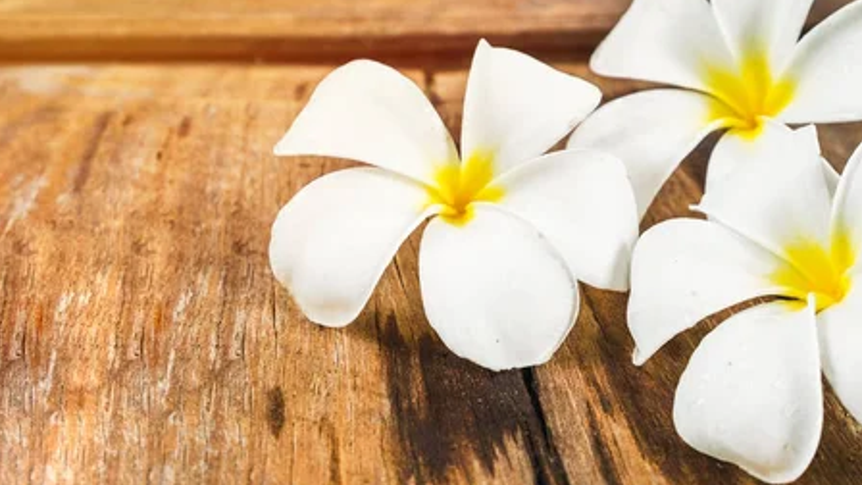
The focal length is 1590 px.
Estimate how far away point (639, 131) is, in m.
0.30
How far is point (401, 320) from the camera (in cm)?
29.7
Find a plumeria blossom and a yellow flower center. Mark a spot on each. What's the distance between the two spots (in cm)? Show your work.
Plumeria blossom: at (766, 52), depth ≈ 30.3 cm
Yellow flower center: at (747, 93), depth ≈ 30.5 cm
Gap across the image ≈ 0.8 cm
Depth gap = 30.5 - 30.3 = 0.2 cm
Distance = sqrt(gap across the image^2 + depth gap^2) = sqrt(0.8^2 + 0.2^2) = 0.8 cm
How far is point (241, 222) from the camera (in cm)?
32.8
